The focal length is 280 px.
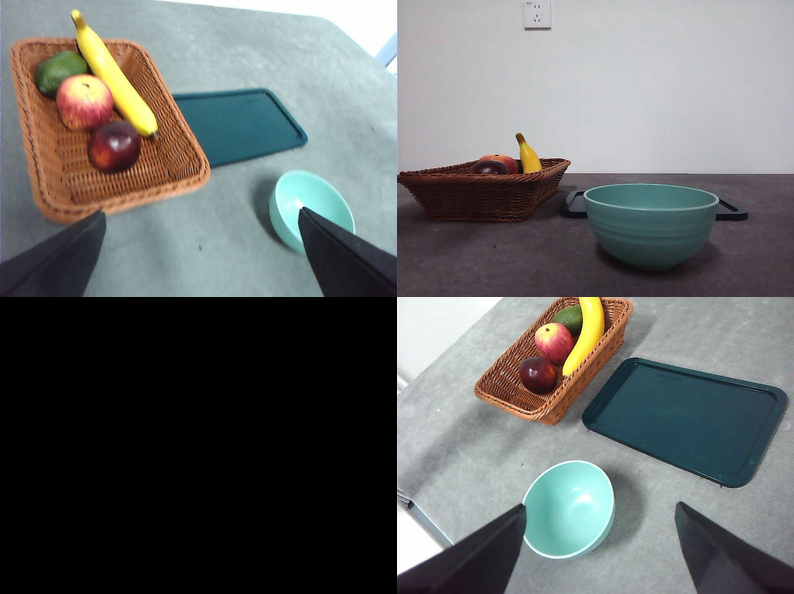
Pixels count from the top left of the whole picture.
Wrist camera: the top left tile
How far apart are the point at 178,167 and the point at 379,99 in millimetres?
685

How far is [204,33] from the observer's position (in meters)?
0.705

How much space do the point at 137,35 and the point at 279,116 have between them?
1.148ft

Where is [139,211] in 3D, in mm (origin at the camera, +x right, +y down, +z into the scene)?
(-81, 80, 360)

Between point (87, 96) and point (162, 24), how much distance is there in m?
0.396

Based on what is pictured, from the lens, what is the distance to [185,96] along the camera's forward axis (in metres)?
0.524

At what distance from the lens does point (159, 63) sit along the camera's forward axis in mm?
571

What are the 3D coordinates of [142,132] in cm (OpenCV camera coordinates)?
(-8.6, -2.4, 39.7)

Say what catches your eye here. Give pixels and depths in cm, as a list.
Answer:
- dark green avocado-like fruit (60,69): 38.3 cm
- long yellow banana (113,77): 41.3 cm
- glossy dark maroon round plum (115,147): 32.9 cm

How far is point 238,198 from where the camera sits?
0.424m

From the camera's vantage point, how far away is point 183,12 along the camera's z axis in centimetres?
74.0

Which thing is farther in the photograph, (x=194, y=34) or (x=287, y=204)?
(x=194, y=34)

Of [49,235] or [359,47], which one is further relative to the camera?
[359,47]

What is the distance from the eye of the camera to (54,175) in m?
0.322

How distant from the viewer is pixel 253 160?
1.591 ft

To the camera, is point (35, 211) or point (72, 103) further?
point (72, 103)

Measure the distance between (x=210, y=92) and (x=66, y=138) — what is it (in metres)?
0.284

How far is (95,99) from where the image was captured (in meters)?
0.356
